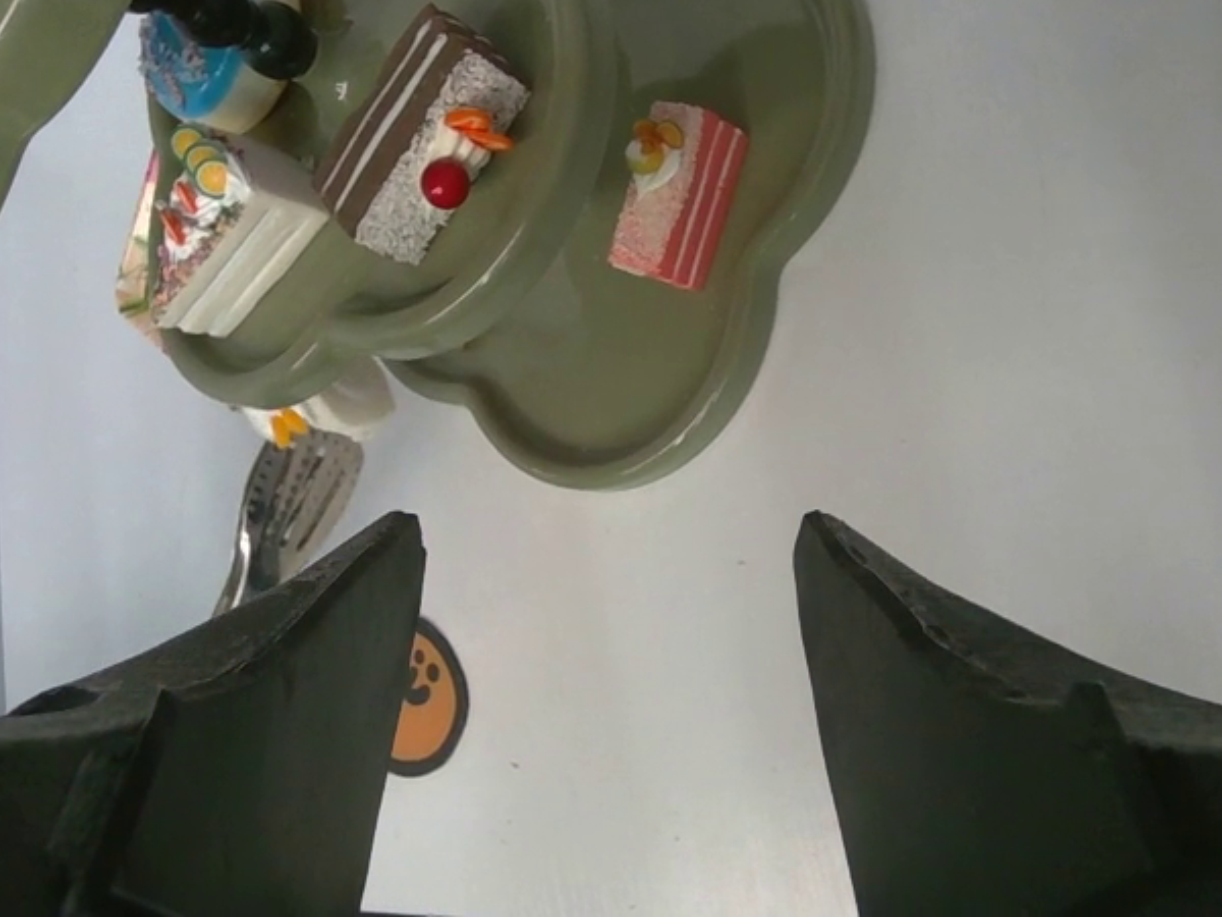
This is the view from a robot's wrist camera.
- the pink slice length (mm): 64
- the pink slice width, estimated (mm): 39
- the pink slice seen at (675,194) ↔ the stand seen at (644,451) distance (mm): 102
